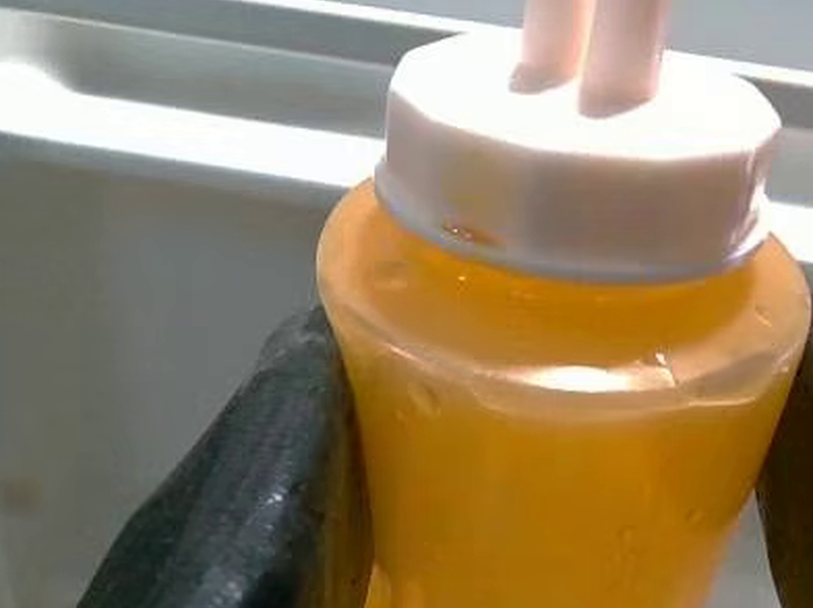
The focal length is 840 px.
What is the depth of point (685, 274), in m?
0.066
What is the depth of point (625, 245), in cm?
6.3
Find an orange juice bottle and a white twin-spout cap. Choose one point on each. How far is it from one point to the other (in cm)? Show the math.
Orange juice bottle: pixel (569, 309), depth ≈ 6.6 cm
White twin-spout cap: pixel (559, 147), depth ≈ 6.0 cm
Gap in the image plane ≈ 1.2 cm
Depth gap = 6.6 − 6.0 = 0.6 cm
Straight-line distance = √(gap in the image plane² + depth gap²) = √(1.2² + 0.6²) = 1.3 cm
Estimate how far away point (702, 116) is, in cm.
6.6
